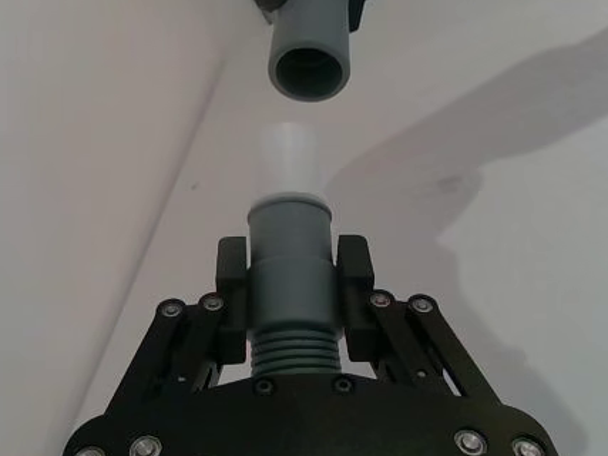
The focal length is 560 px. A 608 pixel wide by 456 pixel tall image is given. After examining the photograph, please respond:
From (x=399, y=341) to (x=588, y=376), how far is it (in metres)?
0.161

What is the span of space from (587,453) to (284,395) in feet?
0.594

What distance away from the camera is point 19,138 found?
42.6 cm

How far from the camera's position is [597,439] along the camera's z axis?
250 millimetres

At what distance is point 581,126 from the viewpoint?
0.367m

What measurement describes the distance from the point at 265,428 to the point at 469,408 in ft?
0.144

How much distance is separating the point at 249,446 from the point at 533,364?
206mm

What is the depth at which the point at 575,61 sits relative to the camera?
15.66 inches

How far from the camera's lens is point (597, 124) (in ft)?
1.187

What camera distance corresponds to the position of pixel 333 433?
0.118 meters

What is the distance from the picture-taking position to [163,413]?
12.2 centimetres

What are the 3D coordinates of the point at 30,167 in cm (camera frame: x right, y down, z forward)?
(-21.8, -4.8, 43.2)

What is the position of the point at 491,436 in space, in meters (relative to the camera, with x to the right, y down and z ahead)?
(0.038, 0.042, 0.119)

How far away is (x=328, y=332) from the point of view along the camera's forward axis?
0.532ft

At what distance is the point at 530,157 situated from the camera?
368 mm

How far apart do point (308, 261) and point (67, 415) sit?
1.110 ft

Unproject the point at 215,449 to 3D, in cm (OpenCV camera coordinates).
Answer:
(-1.8, 4.5, 11.6)
